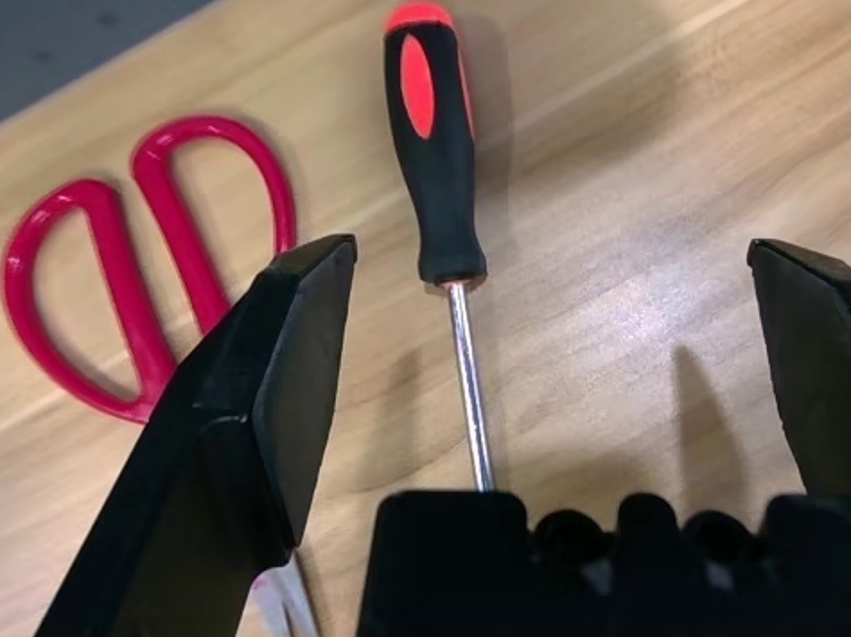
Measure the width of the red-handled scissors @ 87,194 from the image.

From the image, the width of the red-handled scissors @ 87,194 is estimated at 4.3cm.

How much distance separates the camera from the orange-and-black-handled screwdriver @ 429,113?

Judging by eye, the orange-and-black-handled screwdriver @ 429,113 is 20.5cm from the camera.

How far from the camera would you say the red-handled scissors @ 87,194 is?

Looking through the camera, the red-handled scissors @ 87,194 are about 22.6cm away.

